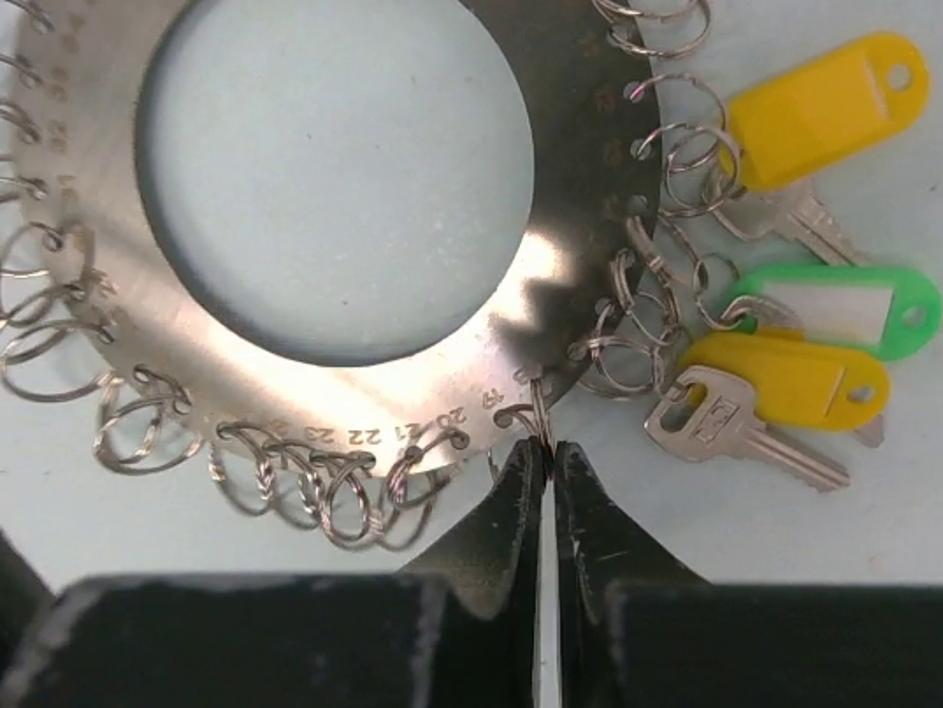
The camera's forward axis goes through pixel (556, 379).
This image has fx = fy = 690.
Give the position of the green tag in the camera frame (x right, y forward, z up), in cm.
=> (7.6, 15.9, 1.5)
